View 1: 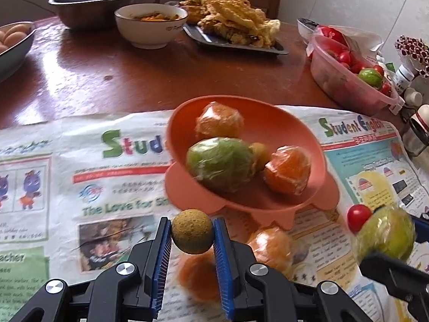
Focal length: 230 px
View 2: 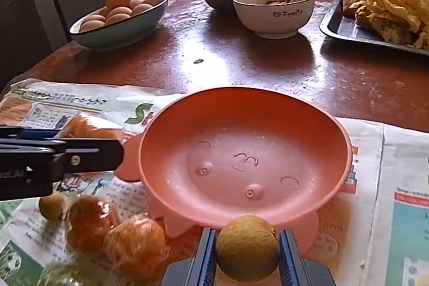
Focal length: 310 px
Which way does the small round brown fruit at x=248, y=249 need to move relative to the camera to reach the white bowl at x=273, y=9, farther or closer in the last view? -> farther
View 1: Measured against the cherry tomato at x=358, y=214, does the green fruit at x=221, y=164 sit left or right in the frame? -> left
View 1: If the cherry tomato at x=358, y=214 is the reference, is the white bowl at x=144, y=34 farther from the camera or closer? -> farther
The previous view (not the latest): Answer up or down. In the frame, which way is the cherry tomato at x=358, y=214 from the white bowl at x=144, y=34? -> down
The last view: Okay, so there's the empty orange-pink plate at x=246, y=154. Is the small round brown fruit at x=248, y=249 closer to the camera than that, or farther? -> closer
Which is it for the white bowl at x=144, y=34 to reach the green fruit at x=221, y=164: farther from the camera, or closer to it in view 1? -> closer
